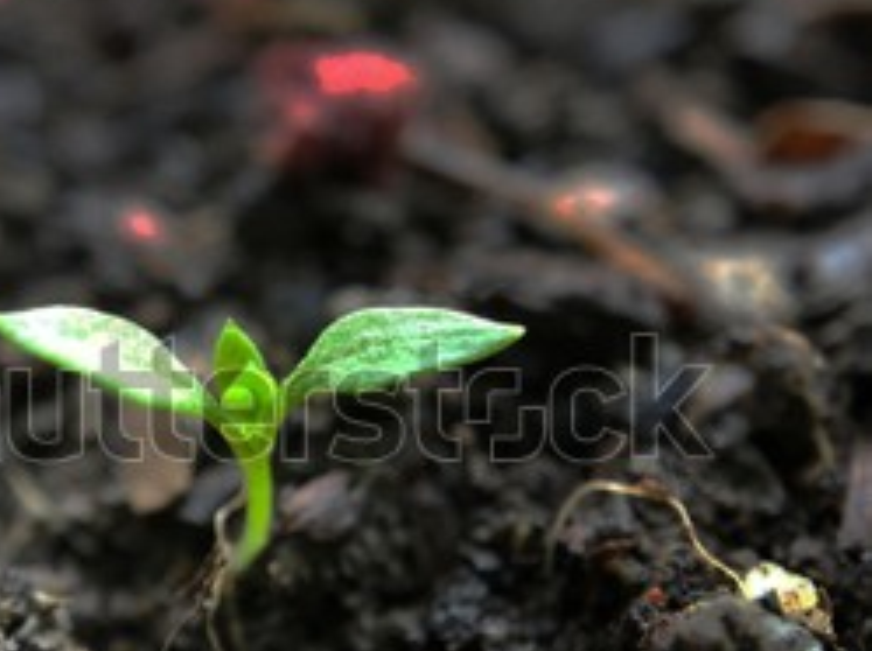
[request] Can u tell how long the seedling leaf pair is
Measure in inches. Roughly is fine. Reply in plain English.
[reply] Tip to tip, the seedling leaf pair measures about 1in.
[request] Guess how far the green leaf at x=390, y=351 is from the lens. Measure in inches. Roughly is fine. Reply in plain English.
[reply] The green leaf at x=390, y=351 is at a depth of 5in.
[request] checking depth order, the twig in soil at x=548, y=215 or the seedling leaf pair nearer the camera? Reply in plain English.
[reply] Of the twig in soil at x=548, y=215 and the seedling leaf pair, nearest the camera position is the seedling leaf pair.
